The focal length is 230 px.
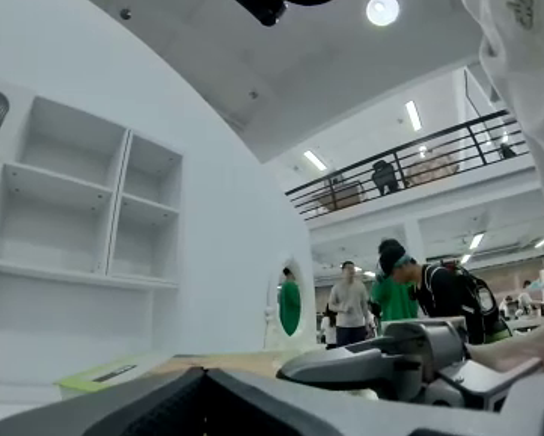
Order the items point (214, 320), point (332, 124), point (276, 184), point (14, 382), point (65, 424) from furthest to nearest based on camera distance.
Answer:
point (332, 124)
point (276, 184)
point (214, 320)
point (14, 382)
point (65, 424)

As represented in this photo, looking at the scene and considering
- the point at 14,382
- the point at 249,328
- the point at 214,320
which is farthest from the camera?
the point at 249,328

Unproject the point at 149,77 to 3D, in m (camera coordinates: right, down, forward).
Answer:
(-0.729, -0.963, 1.279)

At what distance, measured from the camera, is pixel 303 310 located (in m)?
1.904

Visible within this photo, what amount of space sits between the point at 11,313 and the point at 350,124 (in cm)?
557.4

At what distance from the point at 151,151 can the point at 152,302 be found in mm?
696

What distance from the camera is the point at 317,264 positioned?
214.76 inches

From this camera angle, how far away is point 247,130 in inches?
200.89

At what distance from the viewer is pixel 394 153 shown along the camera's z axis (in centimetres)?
372.5

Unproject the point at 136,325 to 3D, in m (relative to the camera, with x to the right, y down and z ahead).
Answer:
(-0.576, 0.461, 0.793)

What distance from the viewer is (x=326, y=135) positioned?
5077mm

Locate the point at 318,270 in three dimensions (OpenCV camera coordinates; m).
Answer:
(1.143, 1.228, 5.483)

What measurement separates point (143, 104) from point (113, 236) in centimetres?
93.7

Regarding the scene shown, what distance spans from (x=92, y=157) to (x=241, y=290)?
3.664 feet

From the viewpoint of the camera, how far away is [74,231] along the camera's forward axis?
0.690m

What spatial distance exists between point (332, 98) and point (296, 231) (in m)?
3.426

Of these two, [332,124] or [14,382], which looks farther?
[332,124]

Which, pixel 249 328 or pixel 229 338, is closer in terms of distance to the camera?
pixel 229 338

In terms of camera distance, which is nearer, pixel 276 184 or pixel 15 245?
pixel 15 245

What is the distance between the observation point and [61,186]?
0.575 meters

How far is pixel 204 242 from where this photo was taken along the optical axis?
48.27 inches

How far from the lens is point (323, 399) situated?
0.069m

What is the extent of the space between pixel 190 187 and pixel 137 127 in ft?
1.484
